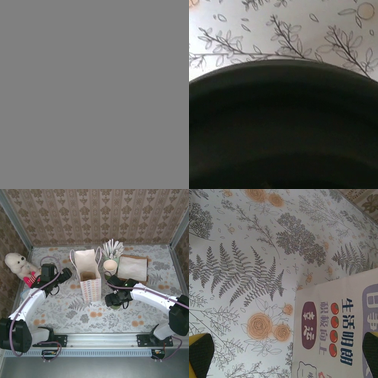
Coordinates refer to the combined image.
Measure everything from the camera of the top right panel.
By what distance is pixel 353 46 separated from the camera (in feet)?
0.533

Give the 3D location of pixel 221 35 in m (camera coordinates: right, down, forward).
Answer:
(-0.035, -0.033, 0.165)

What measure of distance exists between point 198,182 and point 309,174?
1.9 centimetres

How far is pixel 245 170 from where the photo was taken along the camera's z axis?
50 mm

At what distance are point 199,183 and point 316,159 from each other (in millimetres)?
20

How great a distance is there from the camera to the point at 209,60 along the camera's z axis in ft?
0.555

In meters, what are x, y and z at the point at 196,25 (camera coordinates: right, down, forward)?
(-0.049, -0.038, 0.165)

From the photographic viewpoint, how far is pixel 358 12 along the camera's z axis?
0.158m

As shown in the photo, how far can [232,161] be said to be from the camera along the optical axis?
5.1 cm

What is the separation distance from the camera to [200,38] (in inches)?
6.56

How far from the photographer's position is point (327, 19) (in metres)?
0.160

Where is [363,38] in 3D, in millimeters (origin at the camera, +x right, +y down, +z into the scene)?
(44, -30, 161)

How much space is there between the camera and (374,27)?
15.9 cm

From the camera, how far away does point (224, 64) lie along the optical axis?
0.169m

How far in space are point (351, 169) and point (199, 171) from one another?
0.026 m
